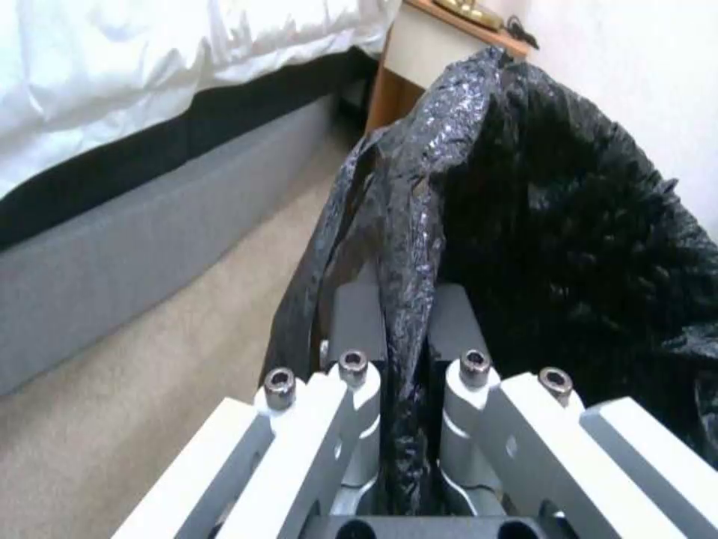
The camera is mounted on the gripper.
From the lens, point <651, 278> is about 210 millimeters away.
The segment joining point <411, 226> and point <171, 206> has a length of 639 millimeters.
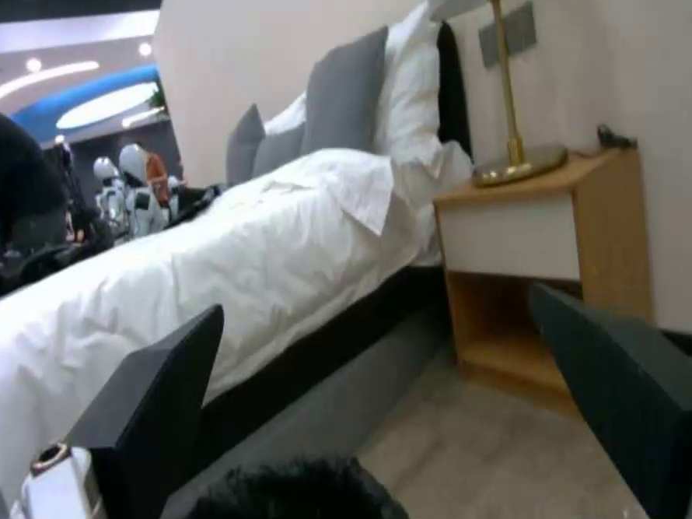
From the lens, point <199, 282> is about 785 millimeters away.
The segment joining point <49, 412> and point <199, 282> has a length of 292 millimeters.
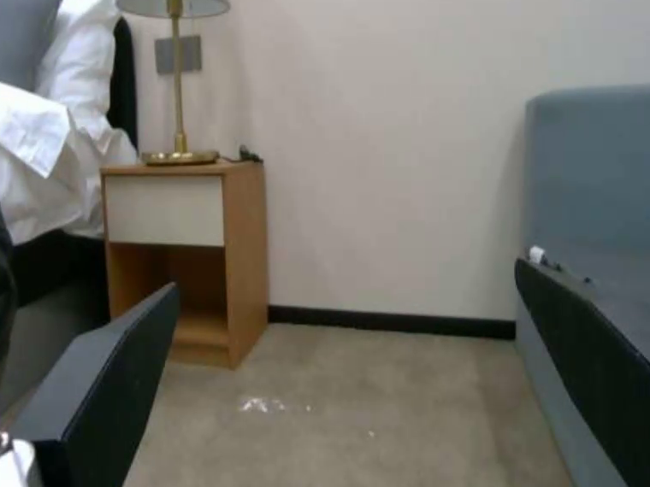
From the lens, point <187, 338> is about 1217 millimeters away.
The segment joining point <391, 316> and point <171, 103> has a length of 938 millimeters.
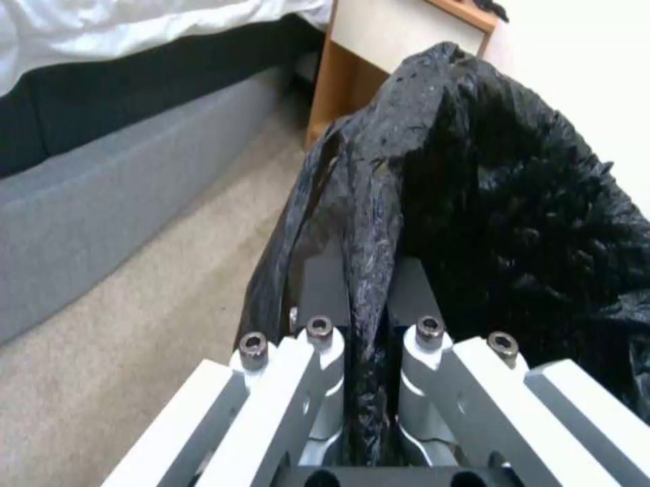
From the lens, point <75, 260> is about 535 millimeters away.
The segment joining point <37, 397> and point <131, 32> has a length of 405 millimeters.
